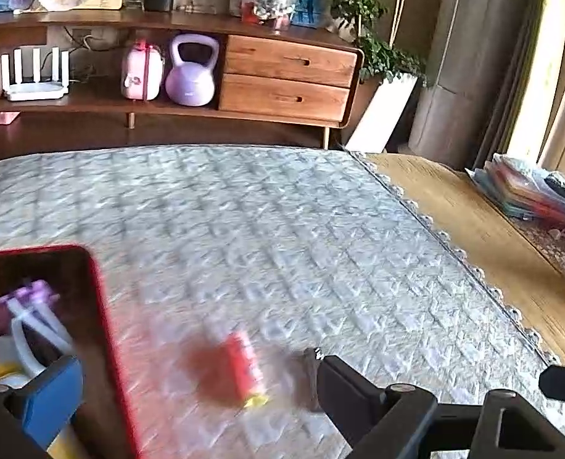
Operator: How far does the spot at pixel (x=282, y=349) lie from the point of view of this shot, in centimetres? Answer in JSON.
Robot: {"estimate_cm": 34.7}
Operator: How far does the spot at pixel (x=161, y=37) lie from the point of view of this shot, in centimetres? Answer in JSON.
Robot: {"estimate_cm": 157.4}
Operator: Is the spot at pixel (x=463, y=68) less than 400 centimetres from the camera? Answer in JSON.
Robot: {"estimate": true}
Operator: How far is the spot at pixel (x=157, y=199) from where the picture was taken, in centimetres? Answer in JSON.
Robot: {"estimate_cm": 48.5}
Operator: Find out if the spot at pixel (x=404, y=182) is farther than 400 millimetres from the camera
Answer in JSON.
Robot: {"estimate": true}
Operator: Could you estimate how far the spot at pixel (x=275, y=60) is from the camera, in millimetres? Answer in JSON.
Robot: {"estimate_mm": 1608}
